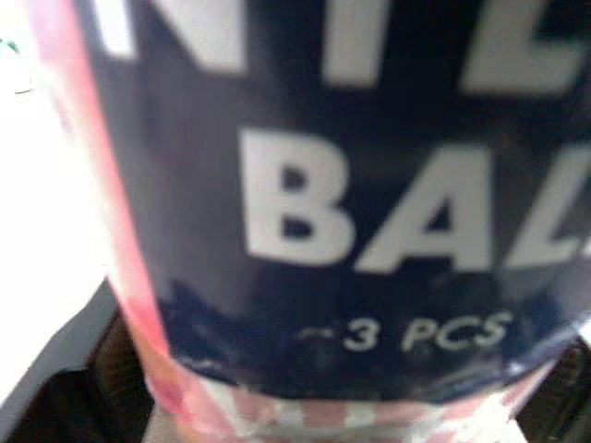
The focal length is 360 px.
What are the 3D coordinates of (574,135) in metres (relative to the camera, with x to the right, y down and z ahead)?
(0.027, -0.008, 0.034)

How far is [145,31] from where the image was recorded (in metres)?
0.033

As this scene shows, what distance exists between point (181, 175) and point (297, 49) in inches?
0.72

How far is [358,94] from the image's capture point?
3.3cm

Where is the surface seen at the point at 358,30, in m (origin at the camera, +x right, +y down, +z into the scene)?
(0.005, -0.016, 0.030)

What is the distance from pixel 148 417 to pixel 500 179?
0.071 meters

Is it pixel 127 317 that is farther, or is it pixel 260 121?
pixel 127 317

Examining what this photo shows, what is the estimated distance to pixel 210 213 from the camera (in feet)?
0.135

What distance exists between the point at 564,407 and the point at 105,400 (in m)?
0.075

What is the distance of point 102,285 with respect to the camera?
0.068 metres

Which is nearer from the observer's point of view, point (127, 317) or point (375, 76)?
point (375, 76)

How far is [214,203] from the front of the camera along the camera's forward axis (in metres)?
0.041

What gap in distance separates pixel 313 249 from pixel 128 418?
4.9cm

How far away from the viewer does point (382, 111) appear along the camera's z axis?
34 millimetres

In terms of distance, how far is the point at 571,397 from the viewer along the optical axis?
58mm

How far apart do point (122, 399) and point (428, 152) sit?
6.2cm

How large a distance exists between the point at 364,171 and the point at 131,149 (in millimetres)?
26

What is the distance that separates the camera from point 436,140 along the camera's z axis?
34 mm

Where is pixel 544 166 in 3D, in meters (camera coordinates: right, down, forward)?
(0.025, -0.005, 0.036)

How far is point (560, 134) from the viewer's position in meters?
0.034
